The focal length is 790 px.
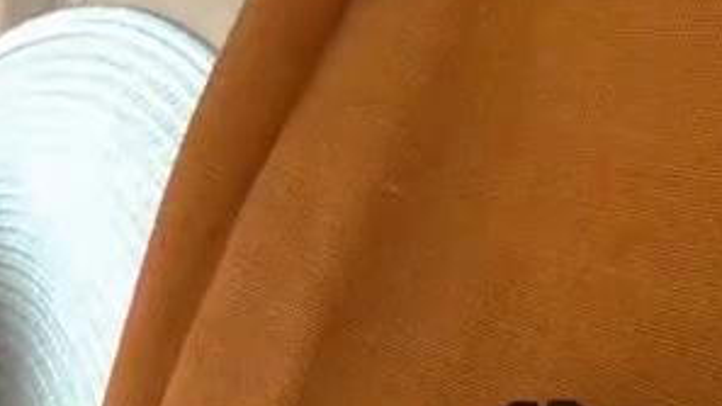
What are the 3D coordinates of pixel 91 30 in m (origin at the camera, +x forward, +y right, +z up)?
(0.243, -0.076, 0.048)

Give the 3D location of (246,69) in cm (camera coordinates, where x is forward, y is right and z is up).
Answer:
(16.9, -2.3, 2.7)

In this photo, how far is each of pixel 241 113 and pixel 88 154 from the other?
76 millimetres

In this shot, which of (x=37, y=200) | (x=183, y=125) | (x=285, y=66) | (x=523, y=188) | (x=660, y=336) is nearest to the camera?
(x=660, y=336)

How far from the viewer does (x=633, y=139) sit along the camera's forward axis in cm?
11.0

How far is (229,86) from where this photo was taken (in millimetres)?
171

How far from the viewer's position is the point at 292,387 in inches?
5.60

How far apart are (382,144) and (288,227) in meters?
0.03

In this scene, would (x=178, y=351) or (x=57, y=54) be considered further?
(x=57, y=54)

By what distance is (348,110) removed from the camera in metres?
0.15

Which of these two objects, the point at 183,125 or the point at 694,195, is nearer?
the point at 694,195

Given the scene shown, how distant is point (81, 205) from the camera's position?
0.22 meters

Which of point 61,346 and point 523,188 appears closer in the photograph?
point 523,188

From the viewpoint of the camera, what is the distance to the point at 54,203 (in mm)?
232

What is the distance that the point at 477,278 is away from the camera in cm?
12.2

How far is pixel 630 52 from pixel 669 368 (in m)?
0.05

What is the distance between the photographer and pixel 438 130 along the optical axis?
0.445 feet

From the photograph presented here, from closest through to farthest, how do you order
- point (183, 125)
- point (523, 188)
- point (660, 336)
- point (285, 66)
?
point (660, 336), point (523, 188), point (285, 66), point (183, 125)

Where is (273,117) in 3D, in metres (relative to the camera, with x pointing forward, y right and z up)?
(0.164, -0.017, 0.017)

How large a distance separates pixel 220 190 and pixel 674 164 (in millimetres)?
96

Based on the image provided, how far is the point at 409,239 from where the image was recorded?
134mm

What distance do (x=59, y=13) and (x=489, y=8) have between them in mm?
171

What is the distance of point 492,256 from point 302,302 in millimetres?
40
